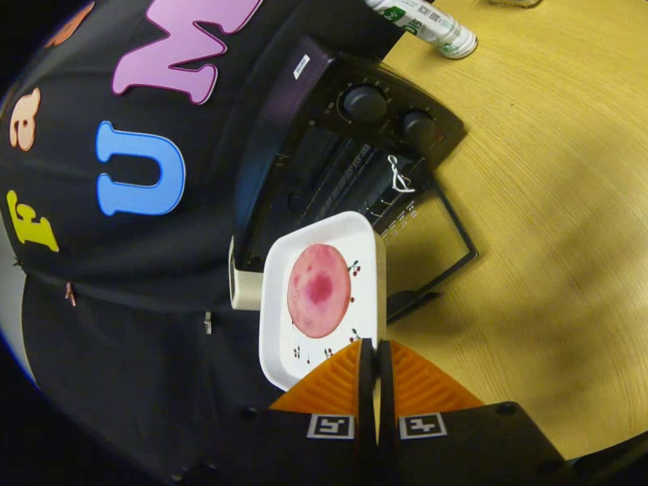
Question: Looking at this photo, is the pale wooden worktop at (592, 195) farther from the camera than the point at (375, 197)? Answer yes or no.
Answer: No.

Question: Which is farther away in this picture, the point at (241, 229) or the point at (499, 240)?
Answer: point at (241, 229)

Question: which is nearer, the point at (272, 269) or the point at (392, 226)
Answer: point at (272, 269)

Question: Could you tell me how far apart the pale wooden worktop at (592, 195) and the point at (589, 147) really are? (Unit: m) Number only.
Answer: 0.052

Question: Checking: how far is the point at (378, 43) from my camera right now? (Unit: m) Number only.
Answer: 0.483

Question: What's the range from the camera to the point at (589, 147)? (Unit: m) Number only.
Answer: 0.141

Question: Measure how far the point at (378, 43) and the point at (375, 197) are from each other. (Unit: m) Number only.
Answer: 0.502

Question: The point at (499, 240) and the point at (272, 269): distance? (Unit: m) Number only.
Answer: 0.226

